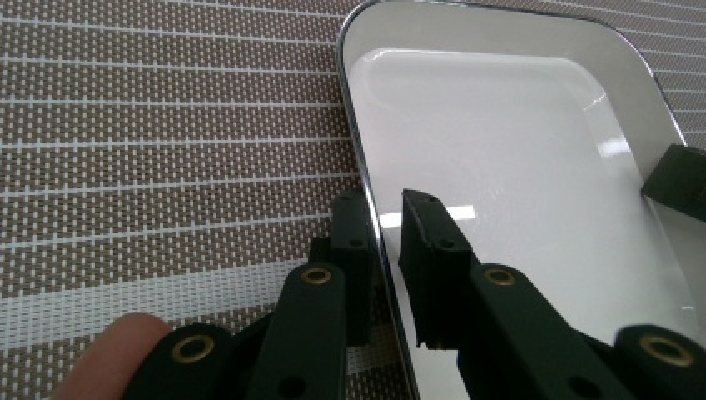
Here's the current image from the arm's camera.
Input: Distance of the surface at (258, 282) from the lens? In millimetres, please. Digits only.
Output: 101
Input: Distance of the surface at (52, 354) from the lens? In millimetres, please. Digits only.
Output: 82
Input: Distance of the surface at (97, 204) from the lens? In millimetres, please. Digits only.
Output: 93
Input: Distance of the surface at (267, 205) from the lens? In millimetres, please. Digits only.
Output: 108
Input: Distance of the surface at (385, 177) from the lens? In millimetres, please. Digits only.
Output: 109
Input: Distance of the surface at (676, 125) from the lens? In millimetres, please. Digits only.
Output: 148
